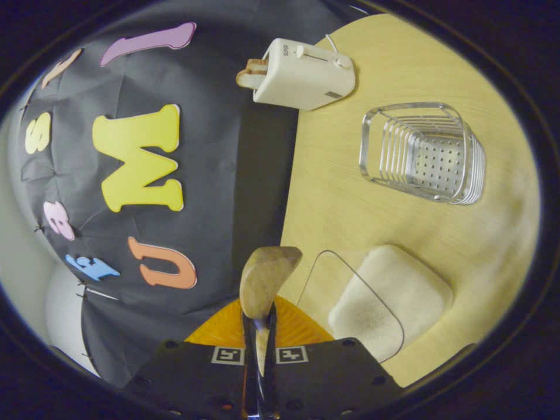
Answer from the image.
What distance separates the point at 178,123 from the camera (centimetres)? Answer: 41.5 centimetres
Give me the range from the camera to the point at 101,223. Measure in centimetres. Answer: 49.6 centimetres
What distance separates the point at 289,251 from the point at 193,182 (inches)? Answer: 19.9 inches
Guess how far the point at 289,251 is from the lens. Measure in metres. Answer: 0.107 metres
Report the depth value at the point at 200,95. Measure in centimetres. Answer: 39.1 centimetres
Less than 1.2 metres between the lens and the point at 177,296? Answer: yes
